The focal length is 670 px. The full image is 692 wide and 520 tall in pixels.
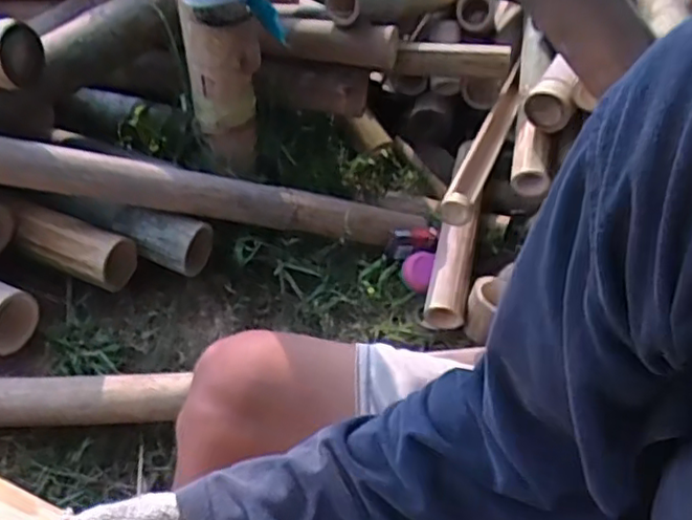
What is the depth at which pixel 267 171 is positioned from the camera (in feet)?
3.639

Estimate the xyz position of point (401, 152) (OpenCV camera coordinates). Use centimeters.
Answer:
(10.8, -20.9, 130.7)

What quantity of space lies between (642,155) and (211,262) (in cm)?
85.4

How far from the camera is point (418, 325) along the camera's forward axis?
3.310 feet

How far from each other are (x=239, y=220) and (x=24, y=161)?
0.306 meters

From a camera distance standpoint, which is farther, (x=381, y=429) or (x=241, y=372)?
(x=241, y=372)

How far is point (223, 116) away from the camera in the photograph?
3.343ft

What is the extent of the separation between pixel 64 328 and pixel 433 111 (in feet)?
2.422

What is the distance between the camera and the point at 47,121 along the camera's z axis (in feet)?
3.516

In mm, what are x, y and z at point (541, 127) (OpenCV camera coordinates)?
(300, -204, 1041)

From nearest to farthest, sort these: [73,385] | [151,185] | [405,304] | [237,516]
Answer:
[237,516] < [73,385] < [151,185] < [405,304]

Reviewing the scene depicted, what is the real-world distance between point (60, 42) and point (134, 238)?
12.28 inches

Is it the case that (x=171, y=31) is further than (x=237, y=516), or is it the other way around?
(x=171, y=31)

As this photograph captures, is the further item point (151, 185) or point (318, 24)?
point (318, 24)

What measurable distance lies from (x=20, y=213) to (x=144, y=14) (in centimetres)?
35.4

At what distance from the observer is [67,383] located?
2.688 feet

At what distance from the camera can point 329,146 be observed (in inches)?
51.57

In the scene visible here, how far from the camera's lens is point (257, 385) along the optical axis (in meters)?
0.572

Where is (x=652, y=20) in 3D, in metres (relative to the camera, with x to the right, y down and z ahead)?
(0.461, -0.360, 1.028)

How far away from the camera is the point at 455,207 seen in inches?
35.80

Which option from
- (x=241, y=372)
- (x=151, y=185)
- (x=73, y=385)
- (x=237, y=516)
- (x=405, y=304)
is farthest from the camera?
(x=405, y=304)

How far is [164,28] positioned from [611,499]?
0.913m

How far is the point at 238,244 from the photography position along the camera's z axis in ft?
3.268
